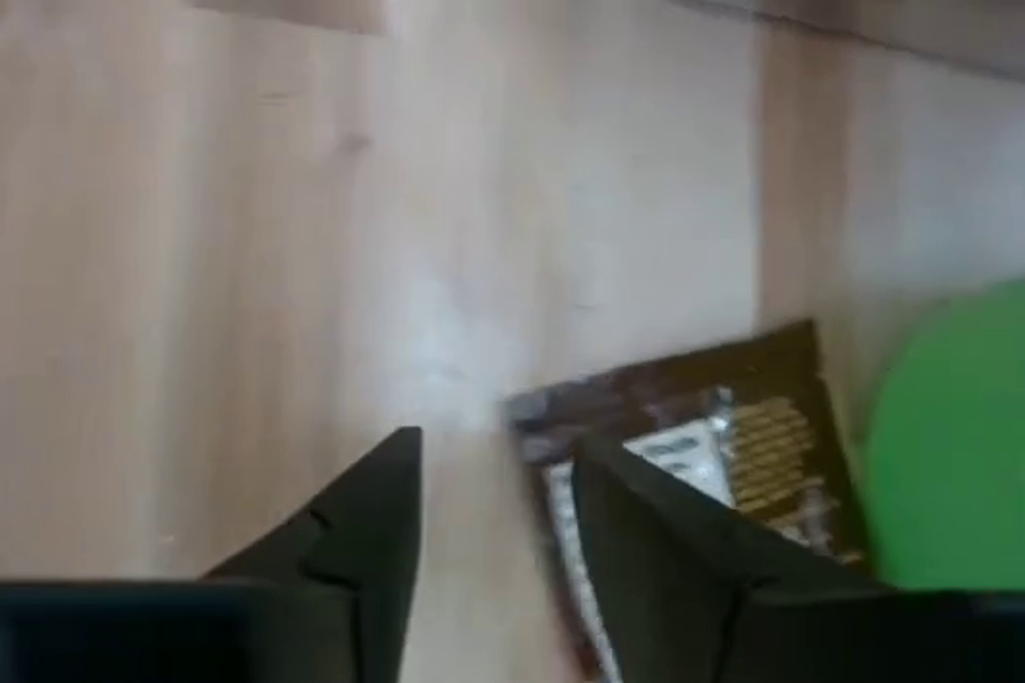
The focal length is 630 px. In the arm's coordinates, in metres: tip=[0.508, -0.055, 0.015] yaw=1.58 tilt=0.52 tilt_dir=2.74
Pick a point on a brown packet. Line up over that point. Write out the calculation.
Brown packet: pixel (719, 411)
Where the gripper would land: (468, 451)
Offset right in the image ~ 0.059 m
Offset up in the image ~ 0.008 m
Image right, in the arm's axes = (cos(yaw), sin(yaw)) = (cos(1.58), sin(1.58)) = (-0.009, 1.000)
Image up, in the arm's axes = (-sin(yaw), cos(yaw)) = (-1.000, -0.009)
Move = offset right * image right + offset up * image up = 0.059 * (-0.009, 1.000) + 0.008 * (-1.000, -0.009) = (-0.009, 0.059) m
New position = tip + move = (0.508, -0.055) + (-0.009, 0.059) = (0.499, 0.004) m
Length of the move = sqrt((-0.009)**2 + 0.059**2) = 0.060 m
Lined up already (within 0.02 m)? 0.060 >= 0.02, so no
